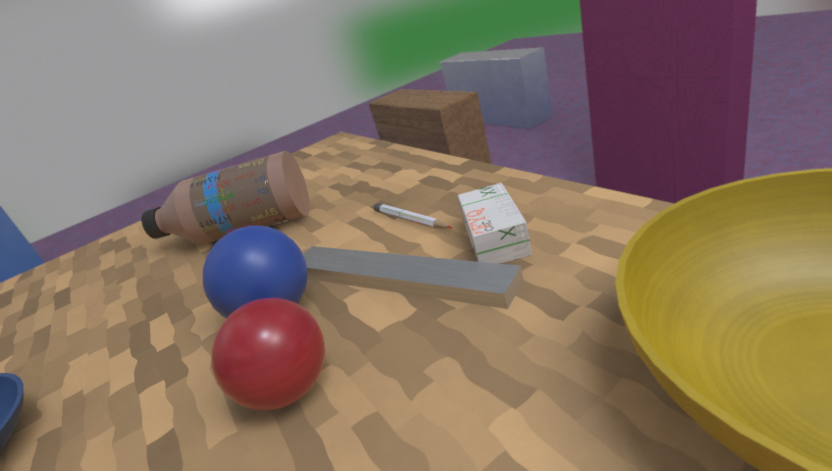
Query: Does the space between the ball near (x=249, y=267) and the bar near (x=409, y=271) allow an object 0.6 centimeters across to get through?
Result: Yes
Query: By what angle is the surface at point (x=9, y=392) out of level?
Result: 51 degrees
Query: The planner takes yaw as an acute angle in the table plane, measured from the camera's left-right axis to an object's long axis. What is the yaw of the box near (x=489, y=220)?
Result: 86 degrees
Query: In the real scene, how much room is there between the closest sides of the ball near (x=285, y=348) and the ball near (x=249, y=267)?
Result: 2.1 centimeters
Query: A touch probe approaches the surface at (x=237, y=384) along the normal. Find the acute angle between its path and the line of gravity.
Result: 76 degrees
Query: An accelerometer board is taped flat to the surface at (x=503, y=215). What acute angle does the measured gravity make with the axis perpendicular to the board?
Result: 0 degrees
